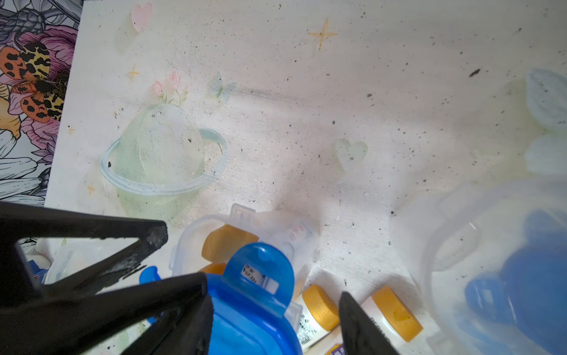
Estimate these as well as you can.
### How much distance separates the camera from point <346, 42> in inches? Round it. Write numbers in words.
Ten inches

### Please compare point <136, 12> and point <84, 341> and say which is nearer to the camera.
Point <84, 341>

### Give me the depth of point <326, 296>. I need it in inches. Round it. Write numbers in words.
Nine inches

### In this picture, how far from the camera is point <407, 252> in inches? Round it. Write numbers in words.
Eight inches

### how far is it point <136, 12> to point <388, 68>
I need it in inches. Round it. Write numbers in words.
Seventeen inches

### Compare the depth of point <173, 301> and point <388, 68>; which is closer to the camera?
Point <173, 301>

